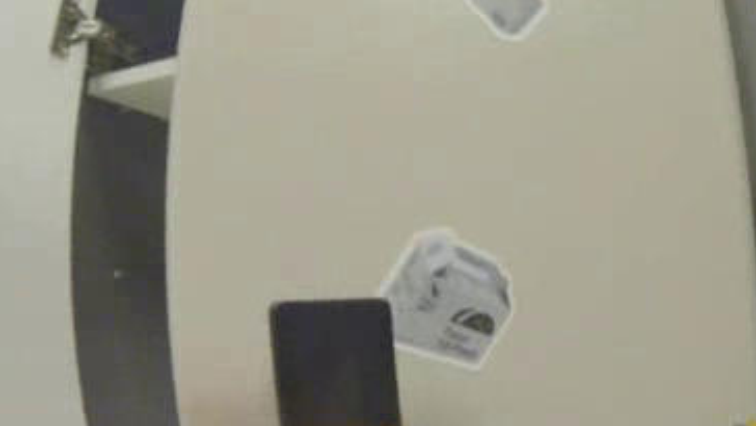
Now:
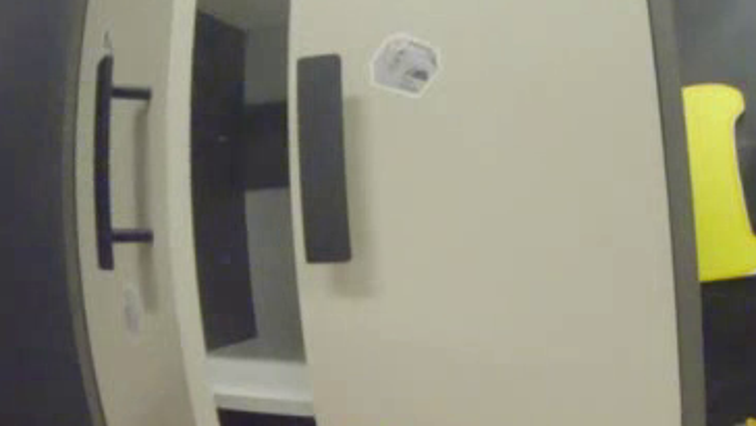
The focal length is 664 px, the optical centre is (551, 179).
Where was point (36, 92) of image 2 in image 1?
hidden
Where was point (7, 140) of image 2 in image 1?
hidden
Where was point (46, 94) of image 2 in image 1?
hidden
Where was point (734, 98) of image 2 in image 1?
out of view
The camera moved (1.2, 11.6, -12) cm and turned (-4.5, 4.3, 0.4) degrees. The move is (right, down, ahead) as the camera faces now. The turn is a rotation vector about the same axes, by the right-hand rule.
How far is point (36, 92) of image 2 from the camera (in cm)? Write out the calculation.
Match in image 1: hidden, so can't triangulate
Estimated depth ≈ 86.6 cm
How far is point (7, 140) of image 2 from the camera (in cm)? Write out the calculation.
Match in image 1: hidden, so can't triangulate
Estimated depth ≈ 81.2 cm
